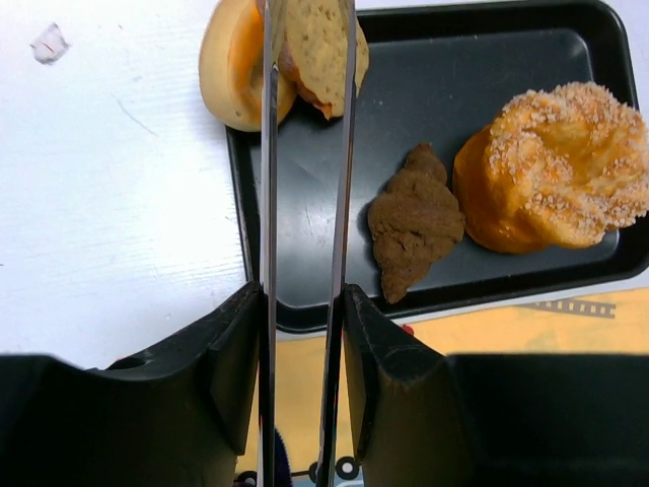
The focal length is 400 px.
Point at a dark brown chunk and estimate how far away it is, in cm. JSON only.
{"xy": [414, 218], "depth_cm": 27.8}
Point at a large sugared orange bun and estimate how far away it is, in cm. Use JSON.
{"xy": [558, 167], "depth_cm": 29.6}
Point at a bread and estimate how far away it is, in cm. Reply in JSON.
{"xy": [322, 46], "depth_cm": 26.8}
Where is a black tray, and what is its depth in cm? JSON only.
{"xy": [304, 203], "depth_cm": 32.0}
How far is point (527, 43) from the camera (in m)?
0.348
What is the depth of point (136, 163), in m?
0.308
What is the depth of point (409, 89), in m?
0.334
